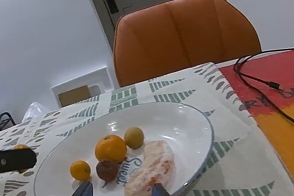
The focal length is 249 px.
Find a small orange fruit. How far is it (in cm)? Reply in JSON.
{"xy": [80, 169], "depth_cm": 29.1}
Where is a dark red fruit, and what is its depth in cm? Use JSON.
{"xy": [106, 169], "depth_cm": 27.0}
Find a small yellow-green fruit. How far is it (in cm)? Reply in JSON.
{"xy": [133, 137], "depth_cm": 31.0}
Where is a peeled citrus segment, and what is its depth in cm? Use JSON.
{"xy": [151, 171], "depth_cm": 24.1}
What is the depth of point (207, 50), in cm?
75.3
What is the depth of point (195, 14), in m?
0.732
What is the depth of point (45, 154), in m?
0.396
